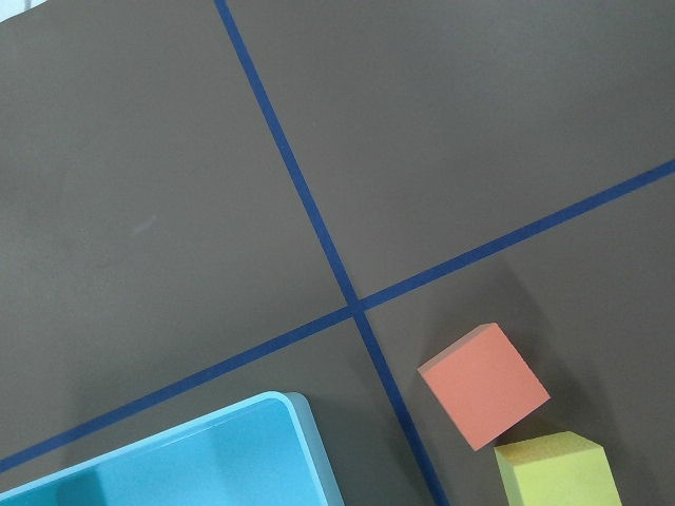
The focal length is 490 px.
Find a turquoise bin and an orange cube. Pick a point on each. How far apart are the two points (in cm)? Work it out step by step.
Turquoise bin: at (254, 452), depth ≈ 39.4 cm
Orange cube: at (479, 378), depth ≈ 33.5 cm
Offset in the image plane ≈ 18.0 cm
Depth offset = 39.4 − 33.5 = 5.9 cm
Distance = √(offset in the image plane² + depth offset²) = √(18.0² + 5.9²) = 18.9 cm
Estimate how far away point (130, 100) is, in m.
0.455
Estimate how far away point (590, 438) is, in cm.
37.8
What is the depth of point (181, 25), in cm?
46.3
